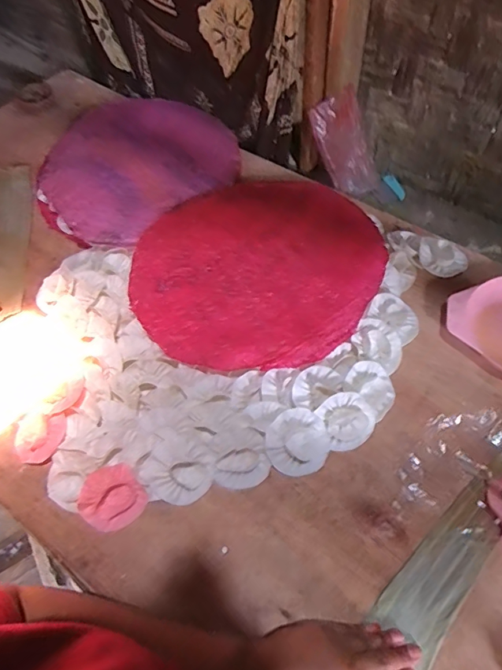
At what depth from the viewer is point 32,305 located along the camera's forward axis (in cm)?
64.2

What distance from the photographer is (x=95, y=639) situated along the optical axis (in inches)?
11.79

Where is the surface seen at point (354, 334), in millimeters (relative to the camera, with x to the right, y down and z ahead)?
(129, 0, 569)

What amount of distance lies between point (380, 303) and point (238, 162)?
35.5 cm

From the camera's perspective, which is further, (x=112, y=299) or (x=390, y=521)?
(x=112, y=299)

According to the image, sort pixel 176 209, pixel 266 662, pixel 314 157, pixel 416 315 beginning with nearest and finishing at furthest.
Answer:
pixel 266 662
pixel 416 315
pixel 176 209
pixel 314 157

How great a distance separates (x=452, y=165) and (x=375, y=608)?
68.0 centimetres

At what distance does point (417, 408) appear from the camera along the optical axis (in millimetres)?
546

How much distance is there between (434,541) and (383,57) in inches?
27.82

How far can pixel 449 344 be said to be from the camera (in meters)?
0.58

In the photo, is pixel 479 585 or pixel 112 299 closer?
pixel 479 585

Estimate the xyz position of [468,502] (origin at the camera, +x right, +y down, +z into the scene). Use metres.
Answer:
(0.236, 0.182, 0.490)

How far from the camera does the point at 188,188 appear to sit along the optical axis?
2.312 feet

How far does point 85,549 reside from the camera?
47.6cm

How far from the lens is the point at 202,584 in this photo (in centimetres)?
45.4

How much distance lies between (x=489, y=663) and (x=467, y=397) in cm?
26.8

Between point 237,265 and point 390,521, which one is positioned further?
point 237,265

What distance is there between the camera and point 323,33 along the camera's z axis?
659 mm

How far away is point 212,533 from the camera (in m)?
0.48

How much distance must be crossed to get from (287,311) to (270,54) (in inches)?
15.02

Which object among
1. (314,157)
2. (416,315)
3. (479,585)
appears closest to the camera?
(479,585)

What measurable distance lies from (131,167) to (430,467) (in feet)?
1.90

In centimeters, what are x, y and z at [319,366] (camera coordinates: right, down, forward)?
(8.3, 3.8, 54.6)
